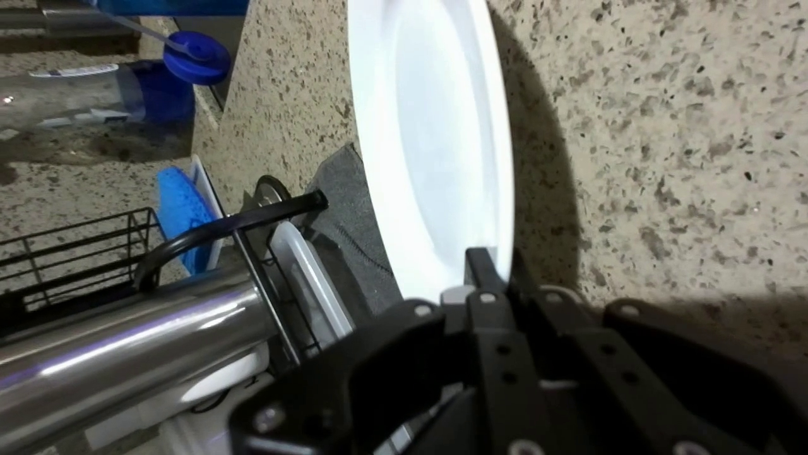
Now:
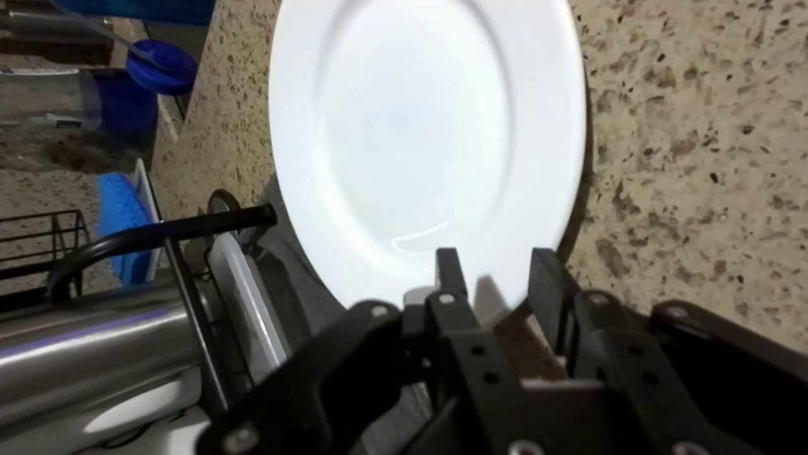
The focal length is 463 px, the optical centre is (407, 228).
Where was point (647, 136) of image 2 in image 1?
[687, 138]
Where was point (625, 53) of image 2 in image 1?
[666, 64]
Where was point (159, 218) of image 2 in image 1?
[220, 209]
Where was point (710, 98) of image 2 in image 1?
[745, 107]
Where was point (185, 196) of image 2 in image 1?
[229, 180]
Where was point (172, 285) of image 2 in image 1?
[240, 270]
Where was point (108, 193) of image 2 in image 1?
[168, 187]
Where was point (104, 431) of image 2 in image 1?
[197, 399]
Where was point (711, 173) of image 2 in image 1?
[745, 172]
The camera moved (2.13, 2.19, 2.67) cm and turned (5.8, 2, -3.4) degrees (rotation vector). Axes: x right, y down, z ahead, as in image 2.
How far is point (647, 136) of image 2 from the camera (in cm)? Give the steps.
Same point in image 1: (687, 138)
Lens distortion: small
Without the rotation = (687, 138) rotated by (-5.8, -2, 3.4) degrees = (665, 203)
Shift in y = 203 - 136 = 67 px
Pixels from centre = 203 - 228 = -25 px
Depth = (focal length * move down - pixels from centre * move ahead) / shift = (463 * 2.19 - (-25) * 2.67) / 67 = (1013.97 - (-66.75)) / 67 = 1080.72 / 67 = 16.1 cm
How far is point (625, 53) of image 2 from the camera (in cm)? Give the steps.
Same point in image 1: (666, 64)
Lens distortion: small
Without the rotation = (666, 64) rotated by (-5.8, -2, 3.4) degrees = (646, 132)
Shift in y = 132 - 53 = 79 px
Pixels from centre = 132 - 228 = -96 px
Depth = (focal length * move down - pixels from centre * move ahead) / shift = (463 * 2.19 - (-96) * 2.67) / 79 = (1013.97 - (-256.32)) / 79 = 1270.29 / 79 = 16.1 cm
